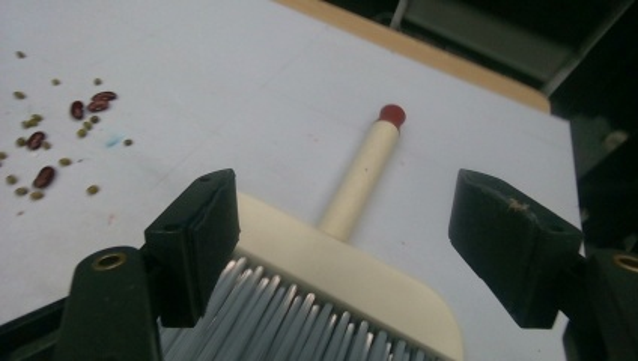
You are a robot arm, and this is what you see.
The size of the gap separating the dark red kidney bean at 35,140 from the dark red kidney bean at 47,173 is 20 mm.
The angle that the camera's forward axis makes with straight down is 39 degrees.
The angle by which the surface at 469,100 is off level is 0 degrees.
